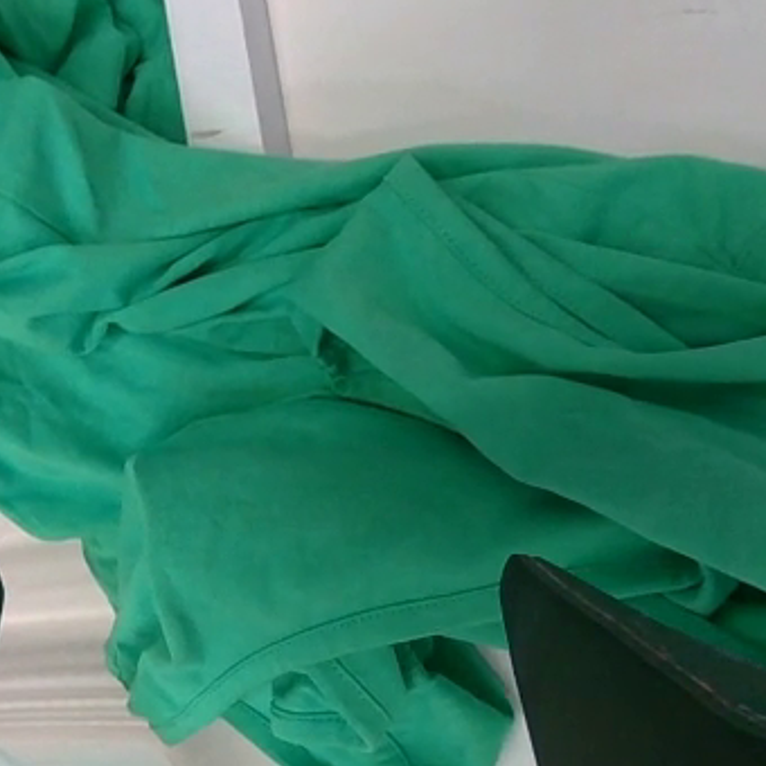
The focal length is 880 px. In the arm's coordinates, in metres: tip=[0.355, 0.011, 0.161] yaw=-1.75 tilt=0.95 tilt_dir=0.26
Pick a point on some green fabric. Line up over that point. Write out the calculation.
Green fabric: at (305, 390)
Where the gripper would land: (435, 526)
Gap right in the picture ≈ -0.048 m
Gap up in the picture ≈ 0.036 m
Picture right, in the arm's axes = (cos(yaw), sin(yaw)) = (cos(-1.75), sin(-1.75)) = (-0.178, -0.984)
Picture up, in the arm's axes = (-sin(yaw), cos(yaw)) = (0.984, -0.178)
Move = gap right * picture right + gap up * picture up = -0.048 * (-0.178, -0.984) + 0.036 * (0.984, -0.178) = (0.044, 0.041) m
Target = tip + move = (0.355, 0.011) + (0.044, 0.041) = (0.399, 0.052) m
Distance to move = sqrt(0.044^2 + 0.041^2) = 0.060 m
Lined up before the move (within 0.02 m)? 0.060 >= 0.02, so no
